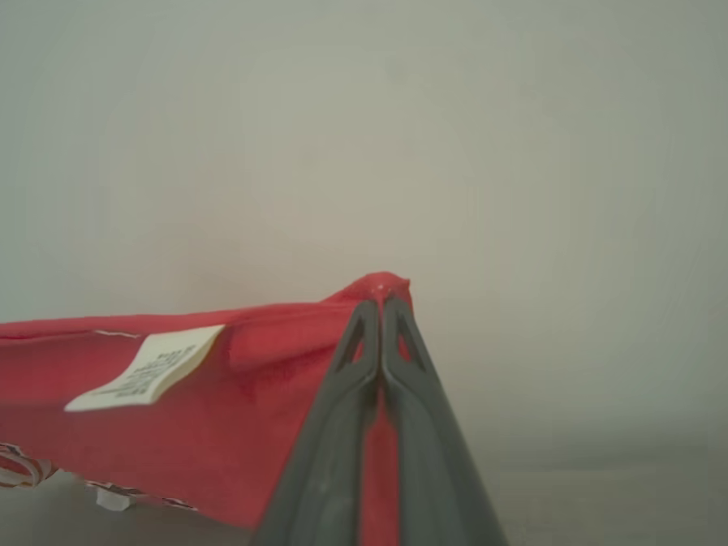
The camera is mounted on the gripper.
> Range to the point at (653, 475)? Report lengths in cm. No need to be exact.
25 cm
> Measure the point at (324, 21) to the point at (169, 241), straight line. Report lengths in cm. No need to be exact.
27 cm
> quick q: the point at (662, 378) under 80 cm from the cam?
Yes
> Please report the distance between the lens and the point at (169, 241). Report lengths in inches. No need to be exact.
18 in
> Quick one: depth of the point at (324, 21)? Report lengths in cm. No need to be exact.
34 cm
